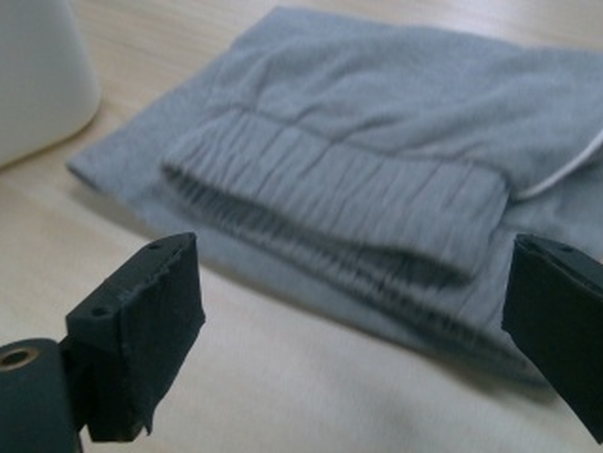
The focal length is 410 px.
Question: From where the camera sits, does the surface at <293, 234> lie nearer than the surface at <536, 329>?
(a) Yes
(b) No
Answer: b

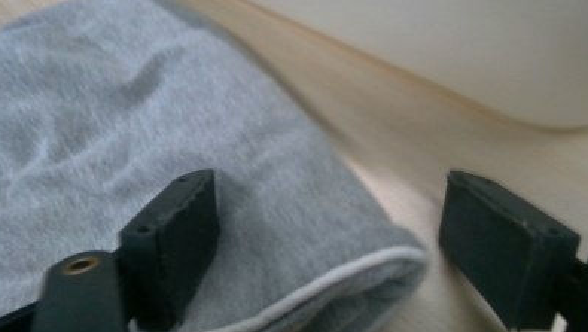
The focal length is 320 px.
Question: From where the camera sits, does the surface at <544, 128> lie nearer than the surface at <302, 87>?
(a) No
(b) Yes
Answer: b

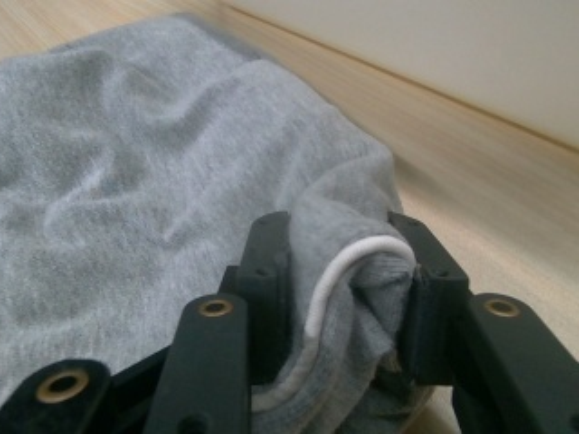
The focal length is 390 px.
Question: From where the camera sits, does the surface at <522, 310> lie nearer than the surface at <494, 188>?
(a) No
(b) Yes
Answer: b

